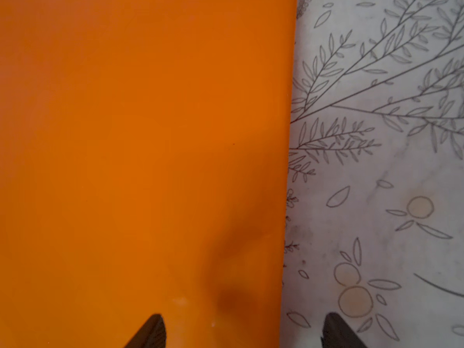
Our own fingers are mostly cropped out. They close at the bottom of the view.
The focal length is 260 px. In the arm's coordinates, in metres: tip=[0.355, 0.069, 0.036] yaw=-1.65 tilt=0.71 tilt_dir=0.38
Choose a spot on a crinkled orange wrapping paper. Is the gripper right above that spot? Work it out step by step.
Crinkled orange wrapping paper: pixel (99, 211)
Spot straight below the gripper: (254, 316)
Offset right in the image ≈ -0.084 m
Offset up in the image ≈ 0.042 m
Image right, in the arm's axes = (cos(yaw), sin(yaw)) = (cos(-1.65), sin(-1.65)) = (-0.079, -0.997)
Image up, in the arm's axes = (-sin(yaw), cos(yaw)) = (0.997, -0.079)
Move = offset right × image right + offset up × image up = -0.084 × (-0.079, -0.997) + 0.042 × (0.997, -0.079) = (0.049, 0.080) m
New position = tip + move = (0.355, 0.069) + (0.049, 0.080) = (0.404, 0.149) m
Distance to move = √(0.049² + 0.080²) = 0.094 m
Lined up (within 0.02 m)? 0.094 ≥ 0.02, so no
